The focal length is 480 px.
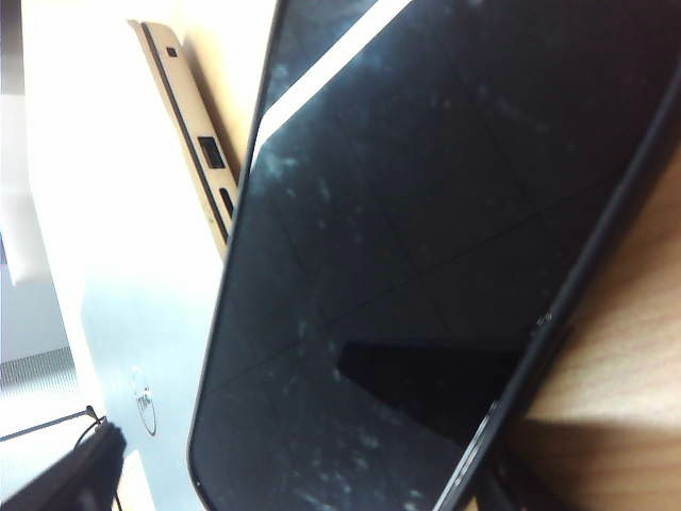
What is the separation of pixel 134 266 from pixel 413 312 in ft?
0.559

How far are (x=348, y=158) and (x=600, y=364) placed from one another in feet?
0.191

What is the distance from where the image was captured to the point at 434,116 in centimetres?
8.1

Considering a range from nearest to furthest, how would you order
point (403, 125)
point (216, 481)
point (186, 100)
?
point (403, 125), point (216, 481), point (186, 100)

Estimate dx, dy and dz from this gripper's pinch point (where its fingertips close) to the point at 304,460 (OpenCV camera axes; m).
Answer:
(-0.001, 0.012, 0.020)

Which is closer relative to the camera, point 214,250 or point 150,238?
point 214,250

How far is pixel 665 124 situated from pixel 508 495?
0.062m

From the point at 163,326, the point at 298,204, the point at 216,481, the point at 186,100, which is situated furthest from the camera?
the point at 163,326

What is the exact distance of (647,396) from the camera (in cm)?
7.4

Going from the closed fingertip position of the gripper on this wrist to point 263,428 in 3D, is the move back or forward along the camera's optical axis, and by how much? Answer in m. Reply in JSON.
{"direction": "forward", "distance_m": 0.031}

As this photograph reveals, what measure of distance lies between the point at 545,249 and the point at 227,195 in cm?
11.9

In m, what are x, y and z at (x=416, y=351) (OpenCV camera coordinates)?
(0.013, 0.018, 0.091)

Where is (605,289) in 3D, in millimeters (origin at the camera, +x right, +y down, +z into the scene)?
(41, 5, 76)

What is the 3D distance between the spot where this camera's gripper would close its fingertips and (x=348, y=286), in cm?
3.2

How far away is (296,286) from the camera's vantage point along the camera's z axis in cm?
11.1

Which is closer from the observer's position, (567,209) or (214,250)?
(567,209)

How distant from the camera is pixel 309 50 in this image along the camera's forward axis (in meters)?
0.100

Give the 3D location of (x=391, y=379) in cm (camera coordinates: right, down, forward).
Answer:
(0.9, 2.5, 9.5)

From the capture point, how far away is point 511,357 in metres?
0.077

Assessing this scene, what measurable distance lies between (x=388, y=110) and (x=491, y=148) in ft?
0.074

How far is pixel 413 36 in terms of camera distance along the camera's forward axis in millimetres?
81

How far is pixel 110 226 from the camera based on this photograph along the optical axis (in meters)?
0.243

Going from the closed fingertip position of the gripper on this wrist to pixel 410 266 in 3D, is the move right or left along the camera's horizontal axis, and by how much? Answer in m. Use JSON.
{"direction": "right", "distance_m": 0.021}

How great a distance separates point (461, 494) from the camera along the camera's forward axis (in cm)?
8.8

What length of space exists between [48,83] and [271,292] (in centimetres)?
43.4

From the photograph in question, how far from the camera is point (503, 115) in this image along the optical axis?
0.072 m

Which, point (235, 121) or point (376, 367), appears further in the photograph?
point (235, 121)
